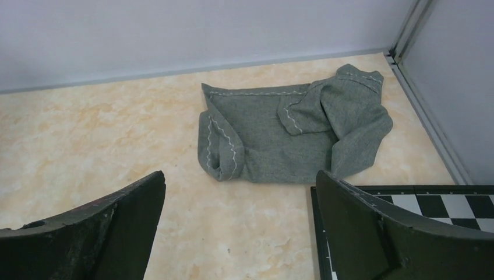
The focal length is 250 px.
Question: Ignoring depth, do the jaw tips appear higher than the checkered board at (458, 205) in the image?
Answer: yes

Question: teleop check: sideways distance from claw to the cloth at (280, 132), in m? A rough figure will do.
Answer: 0.07 meters to the right

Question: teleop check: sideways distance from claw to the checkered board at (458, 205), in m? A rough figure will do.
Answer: 0.32 meters to the right

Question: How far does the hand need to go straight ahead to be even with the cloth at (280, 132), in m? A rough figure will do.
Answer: ~0.25 meters

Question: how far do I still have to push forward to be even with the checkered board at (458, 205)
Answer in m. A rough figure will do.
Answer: ~0.09 meters

